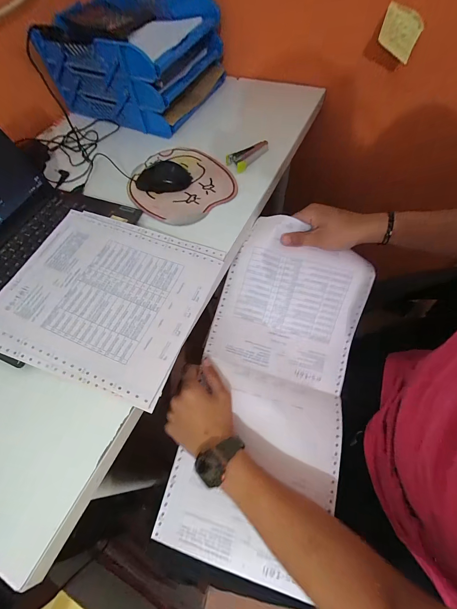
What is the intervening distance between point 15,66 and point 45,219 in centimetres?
44.1

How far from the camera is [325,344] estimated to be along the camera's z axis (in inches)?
19.28

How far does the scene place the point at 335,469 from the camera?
15.80 inches

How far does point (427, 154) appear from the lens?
688mm

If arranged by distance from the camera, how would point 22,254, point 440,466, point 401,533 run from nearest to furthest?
1. point 440,466
2. point 401,533
3. point 22,254

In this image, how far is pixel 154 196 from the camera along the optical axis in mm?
536

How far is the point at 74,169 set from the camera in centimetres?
59.4

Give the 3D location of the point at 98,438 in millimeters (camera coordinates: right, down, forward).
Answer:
(-172, 179, 347)

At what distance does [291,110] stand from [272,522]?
943mm

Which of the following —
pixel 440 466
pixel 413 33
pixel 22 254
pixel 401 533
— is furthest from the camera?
pixel 413 33

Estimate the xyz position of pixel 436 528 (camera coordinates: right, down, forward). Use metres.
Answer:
(0.219, 0.237, 0.289)

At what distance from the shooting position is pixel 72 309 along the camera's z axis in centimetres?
39.0

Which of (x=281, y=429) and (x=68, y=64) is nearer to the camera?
(x=281, y=429)

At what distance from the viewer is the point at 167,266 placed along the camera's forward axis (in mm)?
430

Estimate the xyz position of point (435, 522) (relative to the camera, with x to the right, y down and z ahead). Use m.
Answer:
(0.218, 0.232, 0.290)

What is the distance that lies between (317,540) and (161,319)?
32.7 cm

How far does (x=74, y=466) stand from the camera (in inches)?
12.76

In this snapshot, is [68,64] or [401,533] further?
[68,64]

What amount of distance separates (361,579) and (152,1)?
108.8 cm

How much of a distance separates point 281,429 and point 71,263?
0.425 m

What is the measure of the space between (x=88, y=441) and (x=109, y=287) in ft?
0.713

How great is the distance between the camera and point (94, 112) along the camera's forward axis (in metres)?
0.690

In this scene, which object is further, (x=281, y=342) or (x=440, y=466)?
(x=281, y=342)
